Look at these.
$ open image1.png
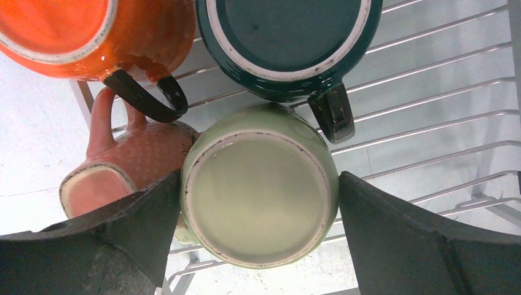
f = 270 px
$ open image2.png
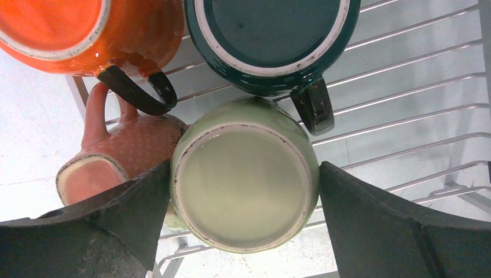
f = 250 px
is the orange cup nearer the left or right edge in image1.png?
left

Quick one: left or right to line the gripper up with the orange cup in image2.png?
left

